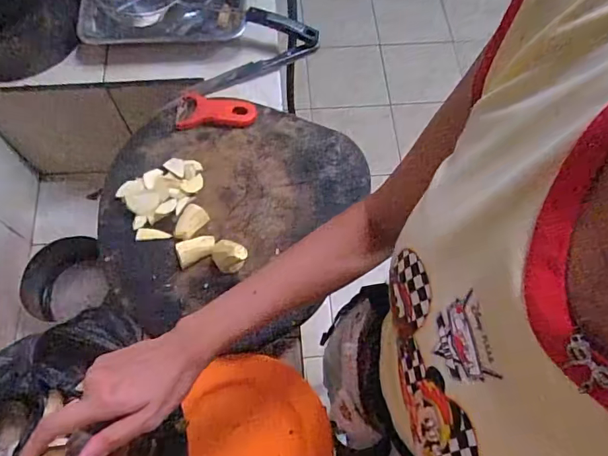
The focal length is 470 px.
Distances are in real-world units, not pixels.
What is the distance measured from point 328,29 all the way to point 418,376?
1793 millimetres

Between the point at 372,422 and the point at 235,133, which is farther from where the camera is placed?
the point at 235,133

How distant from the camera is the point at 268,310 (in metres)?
0.423

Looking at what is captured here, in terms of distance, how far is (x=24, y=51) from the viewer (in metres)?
0.811

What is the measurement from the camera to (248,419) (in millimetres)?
568

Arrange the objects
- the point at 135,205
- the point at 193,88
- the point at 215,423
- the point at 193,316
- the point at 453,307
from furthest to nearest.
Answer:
the point at 193,88 → the point at 135,205 → the point at 215,423 → the point at 193,316 → the point at 453,307

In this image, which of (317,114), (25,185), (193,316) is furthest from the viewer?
(317,114)

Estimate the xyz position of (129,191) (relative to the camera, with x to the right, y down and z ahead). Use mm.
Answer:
(-231, -48, 620)

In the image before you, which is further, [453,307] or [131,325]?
[131,325]

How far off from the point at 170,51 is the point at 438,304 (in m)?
0.707

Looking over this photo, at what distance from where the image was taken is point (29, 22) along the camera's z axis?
0.793 m

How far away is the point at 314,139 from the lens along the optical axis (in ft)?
2.231

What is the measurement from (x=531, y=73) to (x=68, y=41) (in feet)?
2.740

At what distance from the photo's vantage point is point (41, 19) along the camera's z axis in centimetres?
79.6

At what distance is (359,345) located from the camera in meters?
0.456

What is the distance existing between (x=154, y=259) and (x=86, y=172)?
53.0 centimetres

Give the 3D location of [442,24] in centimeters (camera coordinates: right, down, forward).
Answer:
(55.0, -81.0, 186.6)

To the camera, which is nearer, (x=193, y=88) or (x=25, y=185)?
(x=193, y=88)

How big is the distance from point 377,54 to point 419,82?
0.205m

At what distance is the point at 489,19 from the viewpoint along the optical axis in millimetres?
1848

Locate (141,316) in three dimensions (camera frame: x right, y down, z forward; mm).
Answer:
(-198, 108, 572)

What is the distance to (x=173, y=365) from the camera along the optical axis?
15.02 inches

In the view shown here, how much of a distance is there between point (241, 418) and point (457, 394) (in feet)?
1.278
